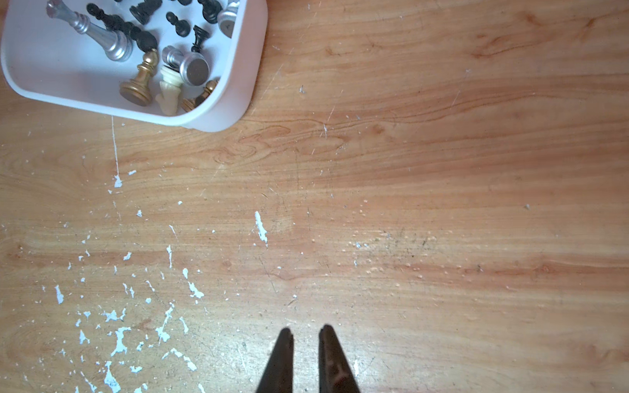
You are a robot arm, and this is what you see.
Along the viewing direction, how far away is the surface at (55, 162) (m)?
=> Around 0.302 m.
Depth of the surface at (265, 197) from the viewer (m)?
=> It's roughly 0.247 m from the lens.
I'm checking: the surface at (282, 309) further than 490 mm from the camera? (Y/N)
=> N
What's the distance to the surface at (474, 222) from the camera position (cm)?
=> Estimated at 21.2 cm.
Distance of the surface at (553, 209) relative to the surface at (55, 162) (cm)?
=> About 50.4 cm.
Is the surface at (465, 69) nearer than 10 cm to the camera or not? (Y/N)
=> N
